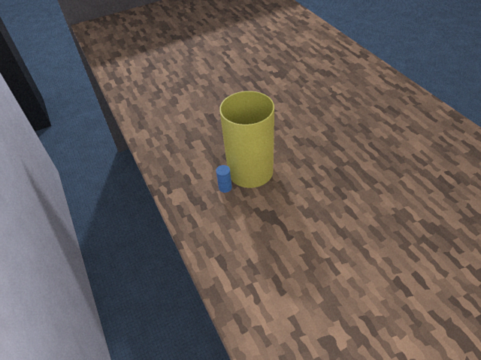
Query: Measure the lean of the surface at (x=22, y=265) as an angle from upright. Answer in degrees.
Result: roughly 0 degrees
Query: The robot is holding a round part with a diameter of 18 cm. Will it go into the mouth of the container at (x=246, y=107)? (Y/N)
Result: N
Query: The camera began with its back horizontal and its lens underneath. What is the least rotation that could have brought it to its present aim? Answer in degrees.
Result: roughly 42 degrees
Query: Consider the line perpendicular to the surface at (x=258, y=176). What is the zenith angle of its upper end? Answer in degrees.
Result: roughly 89 degrees
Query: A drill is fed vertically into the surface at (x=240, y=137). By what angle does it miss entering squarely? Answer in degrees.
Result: roughly 90 degrees
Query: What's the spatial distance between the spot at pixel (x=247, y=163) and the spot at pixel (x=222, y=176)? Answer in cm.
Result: roughly 6 cm
